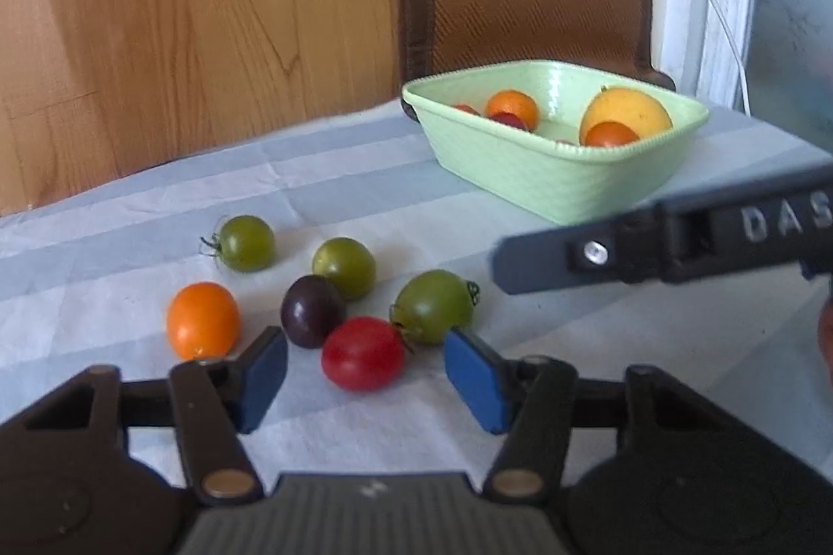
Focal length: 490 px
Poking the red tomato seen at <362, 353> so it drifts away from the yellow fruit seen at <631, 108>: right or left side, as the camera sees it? right
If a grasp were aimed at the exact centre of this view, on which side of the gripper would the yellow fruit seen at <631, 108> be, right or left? right
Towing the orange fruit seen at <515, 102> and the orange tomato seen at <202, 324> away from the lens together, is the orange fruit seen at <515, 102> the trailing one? no
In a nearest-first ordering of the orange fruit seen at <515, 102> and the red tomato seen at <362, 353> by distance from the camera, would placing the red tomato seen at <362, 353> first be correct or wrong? correct
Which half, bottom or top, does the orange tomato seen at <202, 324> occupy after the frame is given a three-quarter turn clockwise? bottom
